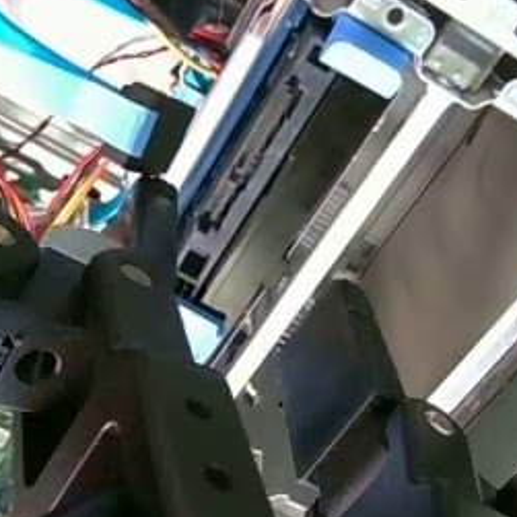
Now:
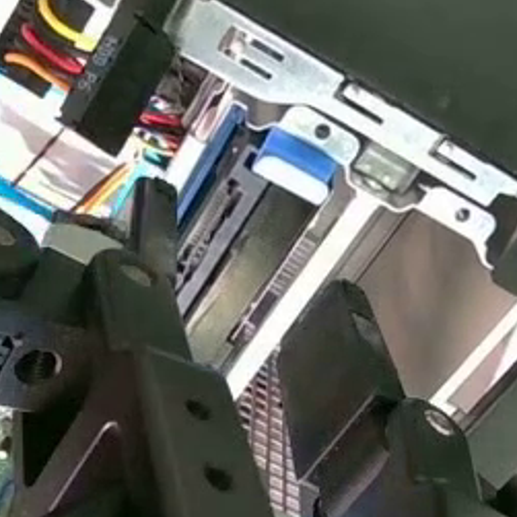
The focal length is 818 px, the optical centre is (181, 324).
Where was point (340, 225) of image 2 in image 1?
[408, 127]
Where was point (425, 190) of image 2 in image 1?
[502, 84]
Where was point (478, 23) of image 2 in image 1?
out of view
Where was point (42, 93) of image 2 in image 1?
out of view
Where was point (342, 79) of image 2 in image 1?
out of view
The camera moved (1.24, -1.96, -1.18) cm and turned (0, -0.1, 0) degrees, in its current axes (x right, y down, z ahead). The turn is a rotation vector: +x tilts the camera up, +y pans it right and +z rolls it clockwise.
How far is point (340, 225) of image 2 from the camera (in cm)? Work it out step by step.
Same point in image 1: (408, 127)
Lens distortion: small
Without the rotation = (408, 127) rotated by (0, 0.1, 0) degrees = (410, 127)
Disparity in y = 127 - 225 = -98 px
Pixels from centre = 127 - 324 = -197 px
Depth = (focal length * move down - pixels from centre * move ahead) / disparity = (818 * (-1.96) - (-197) * (-1.18)) / (-98) = (-1603.28 - 232.46) / (-98) = -1835.74 / (-98) = 18.7 cm
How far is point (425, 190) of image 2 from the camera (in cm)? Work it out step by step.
Same point in image 1: (502, 84)
Lens distortion: small
Without the rotation = (502, 84) rotated by (0, 0.1, 0) degrees = (504, 84)
Disparity in y = 84 - 190 = -106 px
Pixels from centre = 84 - 324 = -240 px
Depth = (focal length * move down - pixels from centre * move ahead) / disparity = (818 * (-1.96) - (-240) * (-1.18)) / (-106) = (-1603.28 - 283.2) / (-106) = -1886.48 / (-106) = 17.8 cm
